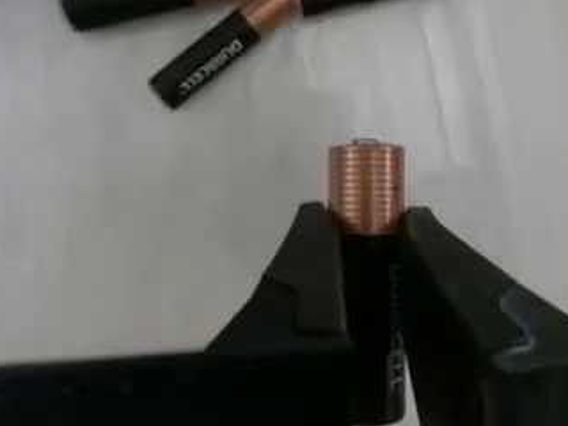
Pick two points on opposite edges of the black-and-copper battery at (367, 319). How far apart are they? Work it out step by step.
Actual size ≈ 4.7 cm
Opposite edges: (366, 141), (368, 425)
Apparent size = √((368 − 366)² + (425 − 141)²) = 284 px
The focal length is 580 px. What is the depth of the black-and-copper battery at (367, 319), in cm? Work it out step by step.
Depth = focal length × actual size ÷ apparent size = 580 × 4.7 ÷ 284 = 9.6 cm
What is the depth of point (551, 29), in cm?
15.6
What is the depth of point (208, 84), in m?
0.152
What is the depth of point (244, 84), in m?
0.152
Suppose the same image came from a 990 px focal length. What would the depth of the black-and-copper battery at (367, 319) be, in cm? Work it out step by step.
Depth = focal length × actual size ÷ apparent size = 990 × 4.7 ÷ 284 = 16.4 cm
